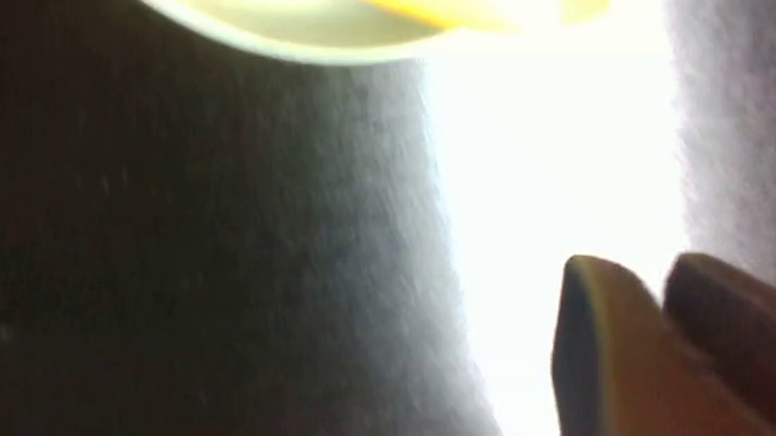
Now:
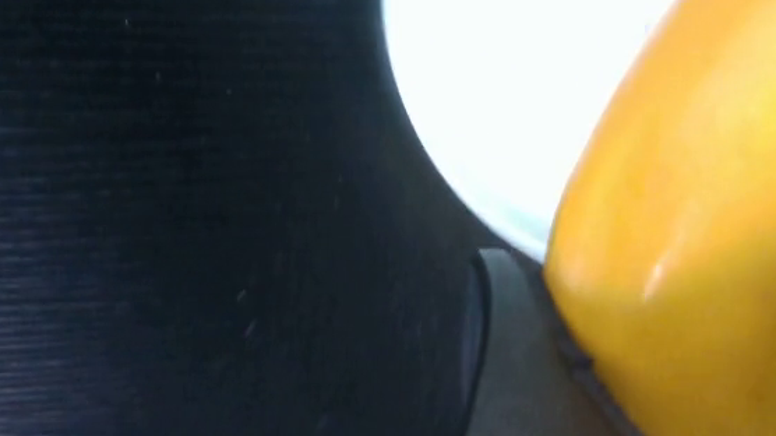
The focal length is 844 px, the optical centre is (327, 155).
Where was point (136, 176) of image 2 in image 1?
out of view
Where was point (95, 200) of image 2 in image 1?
out of view
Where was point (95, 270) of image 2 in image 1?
out of view
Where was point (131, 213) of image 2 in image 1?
out of view
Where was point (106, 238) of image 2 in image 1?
out of view
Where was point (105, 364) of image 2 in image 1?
out of view
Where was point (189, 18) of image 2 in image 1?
out of view
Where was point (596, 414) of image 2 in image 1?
on the gripper
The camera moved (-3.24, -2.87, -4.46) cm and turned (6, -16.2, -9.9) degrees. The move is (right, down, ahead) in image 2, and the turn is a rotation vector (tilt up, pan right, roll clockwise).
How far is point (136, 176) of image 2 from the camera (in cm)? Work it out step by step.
In image 1: out of view, so can't triangulate
Depth by eye ≈ 28.1 cm
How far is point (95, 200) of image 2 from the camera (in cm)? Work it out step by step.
In image 1: out of view, so can't triangulate
Depth by eye ≈ 28.3 cm
